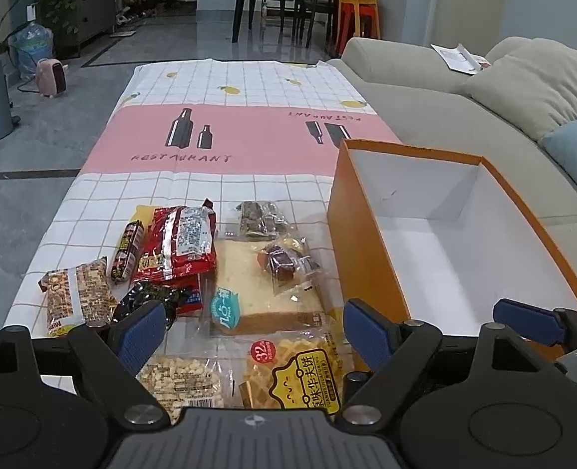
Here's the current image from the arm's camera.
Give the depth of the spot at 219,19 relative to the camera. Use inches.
approximately 155.3 in
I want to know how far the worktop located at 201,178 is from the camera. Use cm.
approximately 52.4 cm
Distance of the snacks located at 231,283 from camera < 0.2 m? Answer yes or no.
no
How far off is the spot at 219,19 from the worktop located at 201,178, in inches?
approximately 169.6 in
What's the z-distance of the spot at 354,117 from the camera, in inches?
approximately 30.5 in
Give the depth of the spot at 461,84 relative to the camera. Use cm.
approximately 111.8 cm
